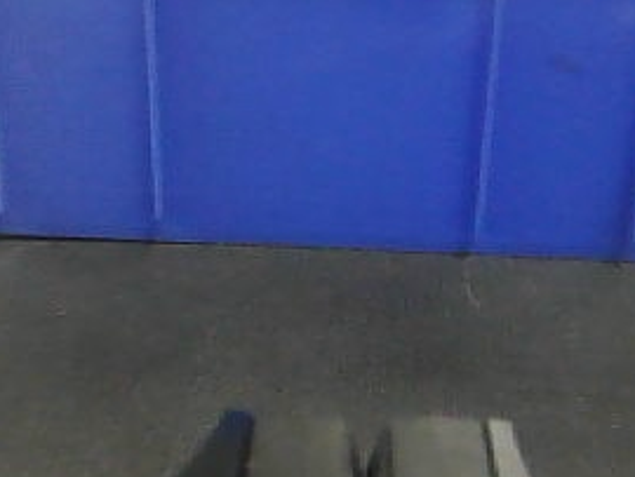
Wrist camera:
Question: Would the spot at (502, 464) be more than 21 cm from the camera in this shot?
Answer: no

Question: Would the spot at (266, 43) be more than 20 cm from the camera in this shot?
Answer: yes

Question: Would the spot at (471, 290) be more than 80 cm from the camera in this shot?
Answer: no

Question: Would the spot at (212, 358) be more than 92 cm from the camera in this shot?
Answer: no

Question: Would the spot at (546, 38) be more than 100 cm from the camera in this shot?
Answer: no

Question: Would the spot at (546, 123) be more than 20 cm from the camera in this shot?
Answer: yes

